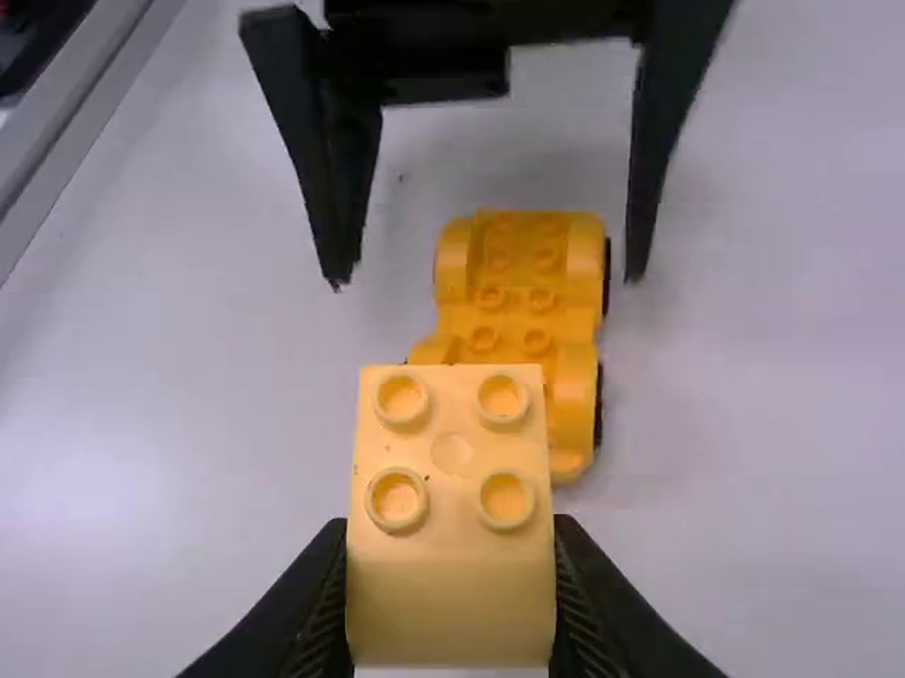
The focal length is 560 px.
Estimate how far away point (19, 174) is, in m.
0.28
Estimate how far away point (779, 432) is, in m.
0.17
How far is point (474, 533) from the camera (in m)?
0.08
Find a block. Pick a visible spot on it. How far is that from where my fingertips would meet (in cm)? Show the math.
Where the fingertips would meet: at (458, 548), depth ~ 9.5 cm
Block: at (450, 575), depth ~ 8.3 cm
Ahead = object depth - fingertip depth = 8.3 - 9.5 = -1.2 cm
Right of the fingertips ~ -0.1 cm
Down from the fingertips ~ 0.0 cm
Total distance = sqrt(ahead**2 + right**2 + down**2) = sqrt((-1.2)**2 + (-0.1)**2 + 0.0**2) = 1.2 cm
